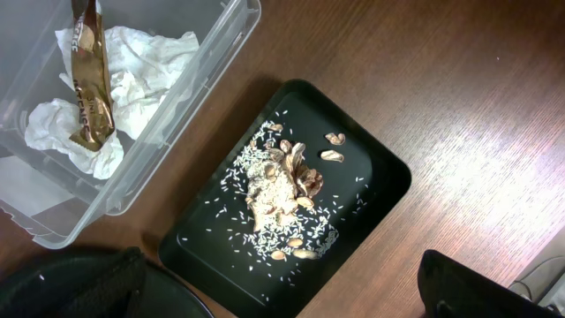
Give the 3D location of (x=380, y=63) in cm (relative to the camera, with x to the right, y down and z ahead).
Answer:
(12.3, -11.6, 34.7)

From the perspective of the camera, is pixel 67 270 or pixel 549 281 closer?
pixel 67 270

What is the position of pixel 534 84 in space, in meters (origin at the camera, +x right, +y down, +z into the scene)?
(0.316, -0.092, 0.352)

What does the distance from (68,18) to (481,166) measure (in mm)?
531

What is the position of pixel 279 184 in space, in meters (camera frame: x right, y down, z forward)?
(-0.001, 0.032, 0.355)

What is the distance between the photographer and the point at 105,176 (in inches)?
13.28

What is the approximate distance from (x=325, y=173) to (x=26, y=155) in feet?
1.192

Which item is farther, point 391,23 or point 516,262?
point 516,262

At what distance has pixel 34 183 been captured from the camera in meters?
0.314

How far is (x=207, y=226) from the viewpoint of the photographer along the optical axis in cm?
37.1

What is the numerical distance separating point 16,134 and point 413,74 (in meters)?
0.492

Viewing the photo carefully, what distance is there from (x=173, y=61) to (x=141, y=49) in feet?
0.122

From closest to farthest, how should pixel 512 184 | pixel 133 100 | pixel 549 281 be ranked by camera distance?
pixel 133 100
pixel 512 184
pixel 549 281

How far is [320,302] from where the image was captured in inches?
15.46

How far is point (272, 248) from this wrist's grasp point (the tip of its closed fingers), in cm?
29.3

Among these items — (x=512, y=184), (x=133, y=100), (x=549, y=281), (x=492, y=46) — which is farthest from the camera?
(x=549, y=281)

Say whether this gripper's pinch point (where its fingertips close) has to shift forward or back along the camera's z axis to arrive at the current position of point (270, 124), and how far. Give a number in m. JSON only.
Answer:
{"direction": "forward", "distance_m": 0.257}

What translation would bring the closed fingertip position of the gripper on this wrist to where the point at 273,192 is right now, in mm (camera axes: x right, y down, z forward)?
(-8, 7, 261)

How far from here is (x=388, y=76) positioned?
0.349 meters

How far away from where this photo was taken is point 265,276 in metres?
0.383

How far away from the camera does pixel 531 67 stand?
349mm

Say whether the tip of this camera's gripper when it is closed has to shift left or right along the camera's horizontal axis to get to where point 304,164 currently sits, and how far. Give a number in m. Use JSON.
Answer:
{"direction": "right", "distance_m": 0.030}

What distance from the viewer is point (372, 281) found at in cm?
38.9

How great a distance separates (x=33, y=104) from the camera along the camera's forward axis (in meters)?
0.346

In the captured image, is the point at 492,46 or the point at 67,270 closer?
the point at 492,46

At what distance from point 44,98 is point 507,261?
63.4 cm

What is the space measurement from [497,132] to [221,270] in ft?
1.311
